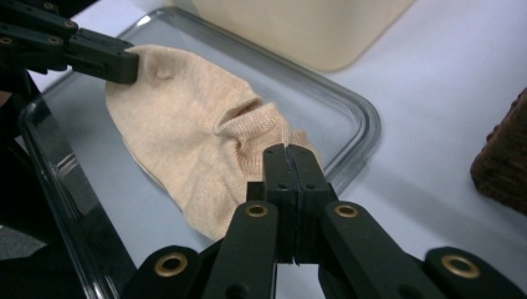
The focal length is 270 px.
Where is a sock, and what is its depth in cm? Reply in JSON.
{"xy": [187, 136], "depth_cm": 17.0}
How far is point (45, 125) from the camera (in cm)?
26.1
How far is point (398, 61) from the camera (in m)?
0.191
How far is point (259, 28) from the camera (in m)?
0.212
